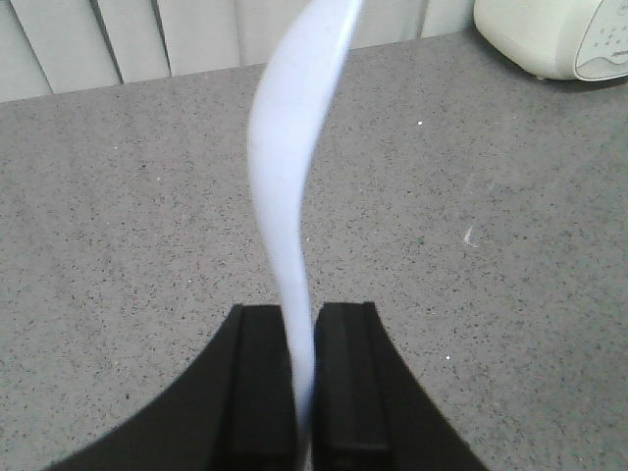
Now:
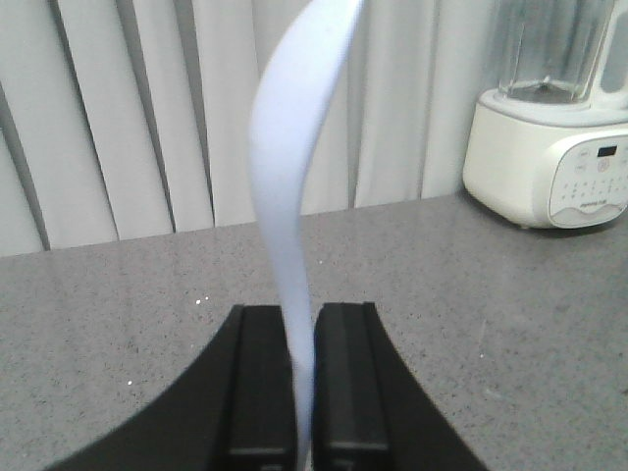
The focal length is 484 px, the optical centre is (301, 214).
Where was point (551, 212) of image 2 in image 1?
[578, 63]
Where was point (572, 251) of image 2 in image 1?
[591, 110]
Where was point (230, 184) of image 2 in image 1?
[186, 21]
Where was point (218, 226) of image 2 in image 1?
[175, 75]
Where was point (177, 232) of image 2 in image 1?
[124, 82]
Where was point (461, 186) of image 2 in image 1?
[470, 23]
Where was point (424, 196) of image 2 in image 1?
[425, 35]
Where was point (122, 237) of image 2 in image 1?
[56, 90]
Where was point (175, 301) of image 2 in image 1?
[130, 177]
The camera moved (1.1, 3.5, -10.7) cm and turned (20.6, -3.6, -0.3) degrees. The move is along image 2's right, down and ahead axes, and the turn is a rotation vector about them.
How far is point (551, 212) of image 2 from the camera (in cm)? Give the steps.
Match in image 1: (578, 63)
Lens distortion: small
Corrected for the turn = (578, 63) rotated by (-20.6, 3.6, 0.3) degrees = (607, 241)
Disparity in x = 607 - 551 = 56 px
Pixels from centre = 607 - 301 = 306 px
Depth = (focal length × move right - pixels from centre × move ahead) / disparity = (484 × 1.1 - 306 × (-10.7)) / 56 = (532.4 - (-3274.2)) / 56 = 3806.6 / 56 = 68.0 cm
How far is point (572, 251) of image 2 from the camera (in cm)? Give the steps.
Match in image 1: (591, 110)
Lens distortion: small
Corrected for the turn = (591, 110) rotated by (-20.6, 3.6, 0.3) degrees = (631, 287)
Disparity in x = 631 - 572 = 59 px
Pixels from centre = 631 - 301 = 330 px
Depth = (focal length × move right - pixels from centre × move ahead) / disparity = (484 × 1.1 - 330 × (-10.7)) / 59 = (532.4 - (-3531)) / 59 = 4063.4 / 59 = 68.9 cm
